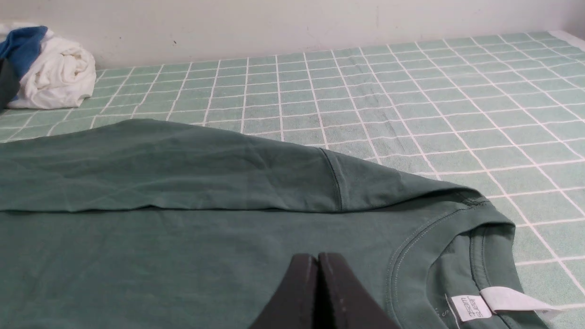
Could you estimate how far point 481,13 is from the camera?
2.410 feet

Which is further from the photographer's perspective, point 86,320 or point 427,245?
point 427,245

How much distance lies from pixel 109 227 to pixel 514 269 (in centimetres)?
32.6

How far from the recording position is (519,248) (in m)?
0.32

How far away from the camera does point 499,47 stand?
702mm

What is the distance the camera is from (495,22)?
2.445ft

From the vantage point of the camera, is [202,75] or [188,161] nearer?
[188,161]

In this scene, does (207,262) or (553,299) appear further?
(207,262)

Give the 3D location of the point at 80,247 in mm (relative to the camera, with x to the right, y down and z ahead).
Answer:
(-173, 69, 358)

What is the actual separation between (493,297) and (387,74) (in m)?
0.42

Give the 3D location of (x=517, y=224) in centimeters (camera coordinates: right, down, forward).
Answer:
(18.2, 4.8, 34.3)

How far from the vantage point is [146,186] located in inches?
16.34

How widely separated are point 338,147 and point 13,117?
448 millimetres

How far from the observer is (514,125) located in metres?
0.48

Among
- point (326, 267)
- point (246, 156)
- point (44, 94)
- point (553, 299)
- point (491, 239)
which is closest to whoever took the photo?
point (326, 267)

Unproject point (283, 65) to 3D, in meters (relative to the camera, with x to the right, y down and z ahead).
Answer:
(-0.015, -0.162, 0.706)

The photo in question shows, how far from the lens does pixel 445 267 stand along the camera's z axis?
0.31 meters

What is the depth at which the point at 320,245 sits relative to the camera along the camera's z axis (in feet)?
1.12

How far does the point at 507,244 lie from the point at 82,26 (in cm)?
70.0

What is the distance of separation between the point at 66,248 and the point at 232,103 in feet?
0.96

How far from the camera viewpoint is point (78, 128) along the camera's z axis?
548 millimetres

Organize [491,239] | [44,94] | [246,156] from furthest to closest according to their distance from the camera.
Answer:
[44,94], [246,156], [491,239]

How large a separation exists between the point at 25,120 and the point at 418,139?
0.51 meters
